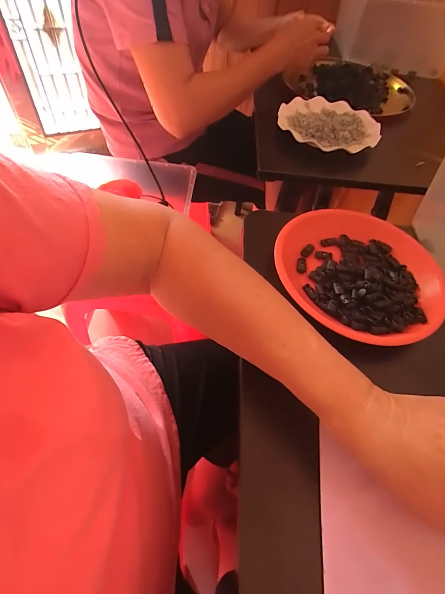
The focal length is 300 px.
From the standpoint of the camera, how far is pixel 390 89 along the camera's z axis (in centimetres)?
71.1

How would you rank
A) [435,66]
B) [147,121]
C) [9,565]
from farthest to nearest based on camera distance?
[435,66] → [147,121] → [9,565]

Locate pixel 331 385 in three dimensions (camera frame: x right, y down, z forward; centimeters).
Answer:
(7.7, 6.2, 21.8)

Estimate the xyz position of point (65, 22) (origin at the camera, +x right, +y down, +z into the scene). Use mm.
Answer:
(-630, -1102, 1179)

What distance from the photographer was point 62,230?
0.614 feet

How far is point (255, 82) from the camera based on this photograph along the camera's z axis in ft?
1.891

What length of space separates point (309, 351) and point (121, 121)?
732mm

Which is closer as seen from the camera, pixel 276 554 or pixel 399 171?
pixel 276 554

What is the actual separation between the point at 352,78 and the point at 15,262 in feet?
2.600

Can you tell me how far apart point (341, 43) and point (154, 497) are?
1123 millimetres

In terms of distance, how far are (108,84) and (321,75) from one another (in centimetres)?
49.3

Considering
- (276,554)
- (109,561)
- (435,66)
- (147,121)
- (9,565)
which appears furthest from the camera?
(435,66)

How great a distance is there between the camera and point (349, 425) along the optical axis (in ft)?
0.694

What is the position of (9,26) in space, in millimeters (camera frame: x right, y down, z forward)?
(-819, -1040, 1119)

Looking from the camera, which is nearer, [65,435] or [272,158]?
[65,435]

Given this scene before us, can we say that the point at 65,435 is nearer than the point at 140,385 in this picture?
Yes

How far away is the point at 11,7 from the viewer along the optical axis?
1.088 meters

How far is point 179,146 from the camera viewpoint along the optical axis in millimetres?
760

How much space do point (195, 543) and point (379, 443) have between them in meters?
0.788

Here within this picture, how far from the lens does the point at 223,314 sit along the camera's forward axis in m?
0.247

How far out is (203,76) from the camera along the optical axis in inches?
21.03

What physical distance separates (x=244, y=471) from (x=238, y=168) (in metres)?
0.761

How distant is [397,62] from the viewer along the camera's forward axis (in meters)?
0.800
